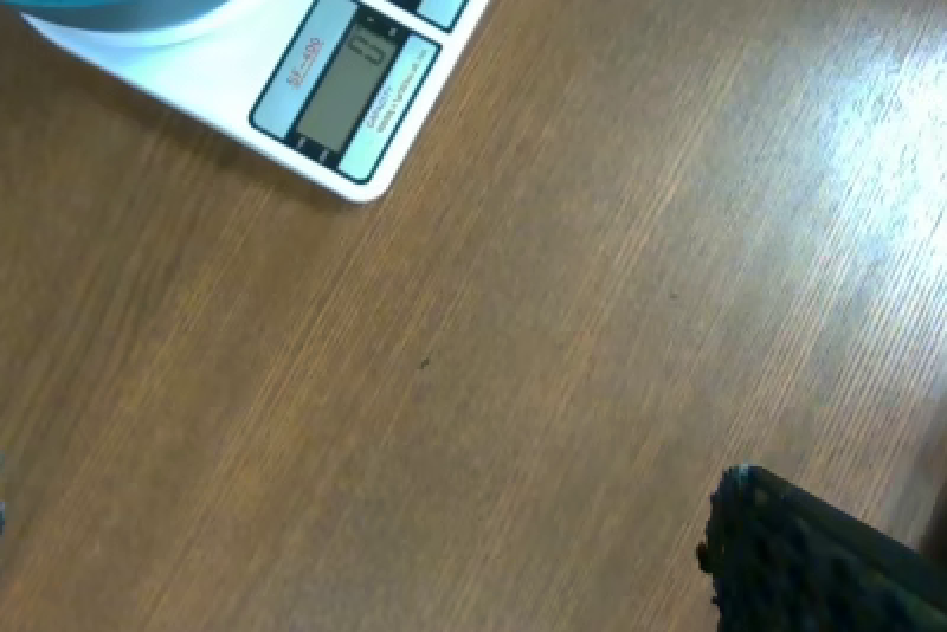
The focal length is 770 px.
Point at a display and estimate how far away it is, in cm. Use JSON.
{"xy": [361, 62], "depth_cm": 31.7}
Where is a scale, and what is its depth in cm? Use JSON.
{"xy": [308, 69], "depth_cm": 31.5}
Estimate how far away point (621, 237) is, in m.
0.32
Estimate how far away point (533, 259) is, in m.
0.32
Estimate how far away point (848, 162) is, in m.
0.32
